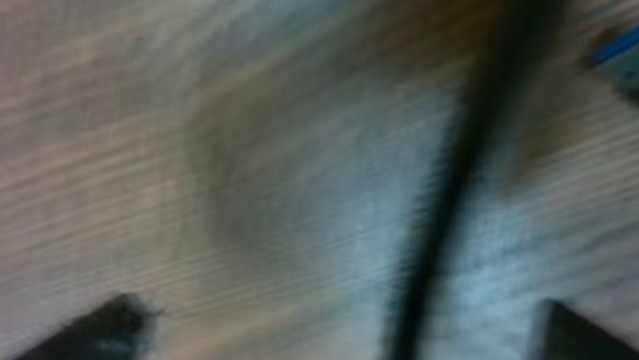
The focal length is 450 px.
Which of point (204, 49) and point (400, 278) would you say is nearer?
point (204, 49)

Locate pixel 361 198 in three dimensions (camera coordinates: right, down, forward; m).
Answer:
(0.012, 0.005, 0.123)

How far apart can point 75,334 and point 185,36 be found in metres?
0.068

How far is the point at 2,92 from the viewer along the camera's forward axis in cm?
12.6

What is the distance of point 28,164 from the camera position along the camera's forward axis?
13.7cm

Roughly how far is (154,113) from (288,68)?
0.039 metres

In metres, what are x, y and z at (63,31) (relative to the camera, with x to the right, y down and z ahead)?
(-0.064, -0.037, 0.114)

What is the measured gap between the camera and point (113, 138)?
0.127 meters

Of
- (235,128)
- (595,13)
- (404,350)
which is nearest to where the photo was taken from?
(595,13)

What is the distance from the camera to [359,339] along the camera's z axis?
0.494 ft

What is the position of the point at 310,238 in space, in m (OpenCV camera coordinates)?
(-0.002, 0.017, 0.133)

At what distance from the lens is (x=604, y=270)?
122 millimetres

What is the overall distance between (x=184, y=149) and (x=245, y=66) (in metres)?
0.031

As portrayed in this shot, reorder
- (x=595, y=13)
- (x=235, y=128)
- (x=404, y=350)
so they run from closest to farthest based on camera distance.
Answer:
(x=595, y=13)
(x=235, y=128)
(x=404, y=350)

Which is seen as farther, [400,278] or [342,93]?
[400,278]

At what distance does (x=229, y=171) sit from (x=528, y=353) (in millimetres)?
109

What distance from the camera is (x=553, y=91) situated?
0.331ft

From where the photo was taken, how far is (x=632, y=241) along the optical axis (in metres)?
0.116

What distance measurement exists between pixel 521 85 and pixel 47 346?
10.5 centimetres

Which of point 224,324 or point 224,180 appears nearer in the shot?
point 224,180

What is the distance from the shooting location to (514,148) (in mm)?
109

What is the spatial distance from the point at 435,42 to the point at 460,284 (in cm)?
7.2

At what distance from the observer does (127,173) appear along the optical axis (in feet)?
0.434
